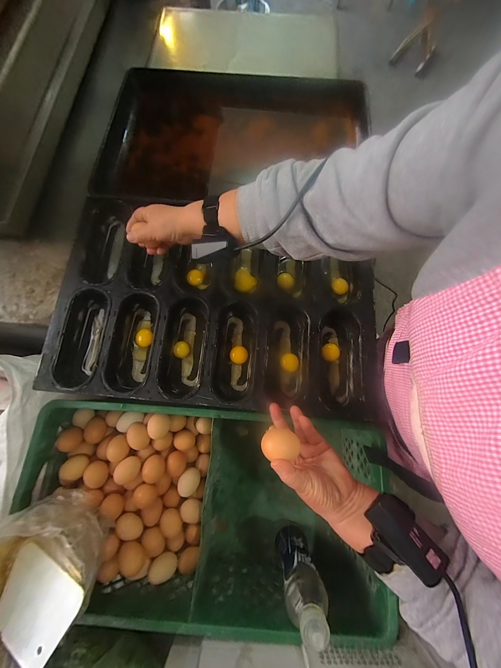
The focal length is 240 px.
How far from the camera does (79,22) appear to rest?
24.29 inches

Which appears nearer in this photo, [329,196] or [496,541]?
[496,541]

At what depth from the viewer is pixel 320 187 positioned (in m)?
0.249

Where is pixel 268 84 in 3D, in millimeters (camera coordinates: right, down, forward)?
(45, -620, 586)

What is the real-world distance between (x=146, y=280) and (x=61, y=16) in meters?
0.670

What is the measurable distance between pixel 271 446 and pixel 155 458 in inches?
12.30

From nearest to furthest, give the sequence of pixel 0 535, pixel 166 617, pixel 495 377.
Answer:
pixel 495 377 → pixel 0 535 → pixel 166 617

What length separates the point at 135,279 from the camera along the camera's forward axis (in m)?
0.617

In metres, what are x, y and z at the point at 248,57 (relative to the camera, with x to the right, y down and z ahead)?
(-0.005, -0.794, 0.676)

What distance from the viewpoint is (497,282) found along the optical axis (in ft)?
0.545

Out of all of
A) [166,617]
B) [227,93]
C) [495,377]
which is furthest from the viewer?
[227,93]

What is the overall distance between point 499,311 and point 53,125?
100.9cm

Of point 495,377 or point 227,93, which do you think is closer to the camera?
point 495,377

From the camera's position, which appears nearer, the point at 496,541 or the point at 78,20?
the point at 496,541

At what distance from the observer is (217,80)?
594mm

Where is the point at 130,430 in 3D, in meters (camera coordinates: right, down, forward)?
(-0.243, 0.196, 0.476)

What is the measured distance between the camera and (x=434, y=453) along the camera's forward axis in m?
0.219

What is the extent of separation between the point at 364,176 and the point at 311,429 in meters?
0.290

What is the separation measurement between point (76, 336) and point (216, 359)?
0.919 feet

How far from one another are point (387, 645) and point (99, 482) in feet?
1.811

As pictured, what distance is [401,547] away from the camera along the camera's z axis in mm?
231

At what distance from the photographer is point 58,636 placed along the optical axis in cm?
30.3

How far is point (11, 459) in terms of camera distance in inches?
15.71
